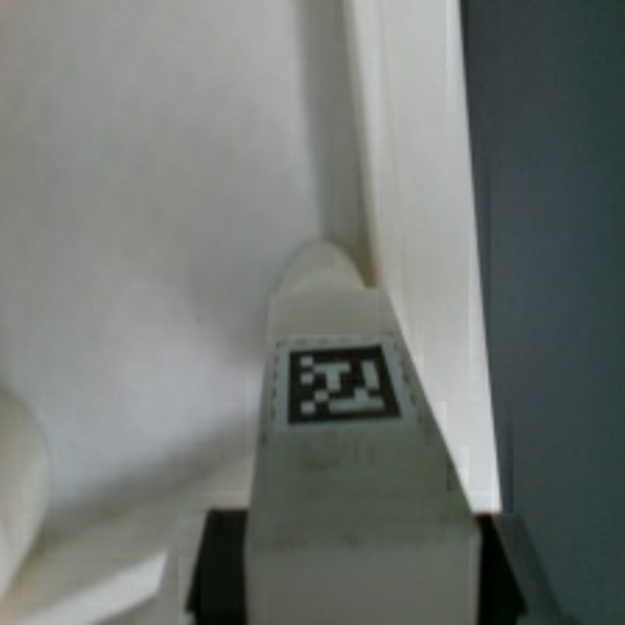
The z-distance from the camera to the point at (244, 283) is 150 mm.
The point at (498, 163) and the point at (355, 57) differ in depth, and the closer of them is the point at (355, 57).
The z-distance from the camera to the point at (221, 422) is 156 mm.
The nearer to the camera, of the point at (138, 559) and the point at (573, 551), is the point at (138, 559).
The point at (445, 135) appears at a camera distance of 120 mm.
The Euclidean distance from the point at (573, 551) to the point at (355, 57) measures 137 mm.
